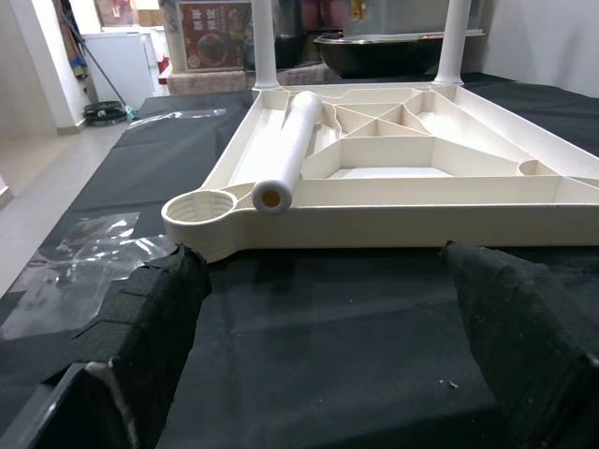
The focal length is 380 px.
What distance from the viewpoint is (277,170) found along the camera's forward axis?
0.243 meters

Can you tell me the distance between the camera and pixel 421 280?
235 mm

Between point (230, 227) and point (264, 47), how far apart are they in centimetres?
47.8

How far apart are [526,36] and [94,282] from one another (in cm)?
93.2

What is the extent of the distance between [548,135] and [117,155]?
0.481 m

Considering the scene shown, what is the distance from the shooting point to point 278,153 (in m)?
0.275

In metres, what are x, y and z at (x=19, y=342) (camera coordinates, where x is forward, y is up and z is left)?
(0.209, -0.064, 0.157)

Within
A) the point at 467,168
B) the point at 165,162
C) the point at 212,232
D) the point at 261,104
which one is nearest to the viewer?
the point at 212,232

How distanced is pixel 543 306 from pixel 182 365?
0.074m

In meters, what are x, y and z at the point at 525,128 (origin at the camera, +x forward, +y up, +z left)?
(0.394, 0.100, -0.228)

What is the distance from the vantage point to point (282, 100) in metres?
0.630

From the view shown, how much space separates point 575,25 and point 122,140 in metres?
0.813

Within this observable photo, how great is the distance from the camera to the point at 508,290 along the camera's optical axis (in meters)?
0.077

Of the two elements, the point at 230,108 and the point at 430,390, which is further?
the point at 230,108

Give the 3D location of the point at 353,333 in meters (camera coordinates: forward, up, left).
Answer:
(0.202, -0.057, -0.026)

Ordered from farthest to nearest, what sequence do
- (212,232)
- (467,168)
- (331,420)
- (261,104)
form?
1. (261,104)
2. (467,168)
3. (212,232)
4. (331,420)

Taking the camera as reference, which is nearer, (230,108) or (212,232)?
(212,232)

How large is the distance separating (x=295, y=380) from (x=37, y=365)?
13.3 cm

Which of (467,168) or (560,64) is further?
(560,64)

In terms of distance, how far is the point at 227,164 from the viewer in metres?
0.375

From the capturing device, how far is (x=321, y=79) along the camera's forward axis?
1140 millimetres

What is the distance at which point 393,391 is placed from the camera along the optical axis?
0.172m

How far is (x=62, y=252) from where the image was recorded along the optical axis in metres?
0.287
